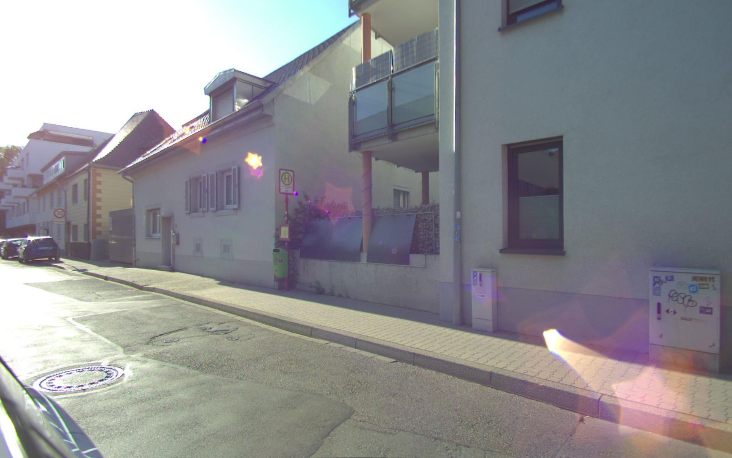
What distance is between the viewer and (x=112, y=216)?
22715 mm

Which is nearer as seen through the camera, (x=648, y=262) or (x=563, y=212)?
(x=648, y=262)

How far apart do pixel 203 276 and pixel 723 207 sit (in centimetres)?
1279

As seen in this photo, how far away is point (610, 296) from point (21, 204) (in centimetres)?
6784

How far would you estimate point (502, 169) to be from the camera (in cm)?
567

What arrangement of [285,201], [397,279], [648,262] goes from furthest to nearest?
[285,201]
[397,279]
[648,262]

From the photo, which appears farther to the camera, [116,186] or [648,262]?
[116,186]

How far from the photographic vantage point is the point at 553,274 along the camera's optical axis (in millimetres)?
5148

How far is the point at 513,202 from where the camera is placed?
18.8 feet

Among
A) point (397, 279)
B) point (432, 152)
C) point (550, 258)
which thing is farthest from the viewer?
point (432, 152)

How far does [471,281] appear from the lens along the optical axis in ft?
19.5

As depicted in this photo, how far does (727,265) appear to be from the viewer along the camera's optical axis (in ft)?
13.2

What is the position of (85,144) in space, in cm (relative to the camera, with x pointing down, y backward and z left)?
(-1080, -5098, 3689)

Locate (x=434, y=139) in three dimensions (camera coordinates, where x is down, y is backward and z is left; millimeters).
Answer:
(-1687, -7502, -1464)

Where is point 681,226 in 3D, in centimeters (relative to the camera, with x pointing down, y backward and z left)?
(-2, -430, -363)

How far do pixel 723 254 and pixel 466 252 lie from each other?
9.67 ft

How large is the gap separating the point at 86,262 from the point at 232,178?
16938mm

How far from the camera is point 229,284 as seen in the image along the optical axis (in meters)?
11.0

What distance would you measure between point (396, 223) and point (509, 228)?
8.12ft

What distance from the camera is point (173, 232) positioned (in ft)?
49.4

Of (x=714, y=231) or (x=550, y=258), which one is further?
(x=550, y=258)

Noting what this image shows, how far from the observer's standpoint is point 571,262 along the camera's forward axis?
16.4 ft

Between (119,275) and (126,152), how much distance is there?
1859 cm
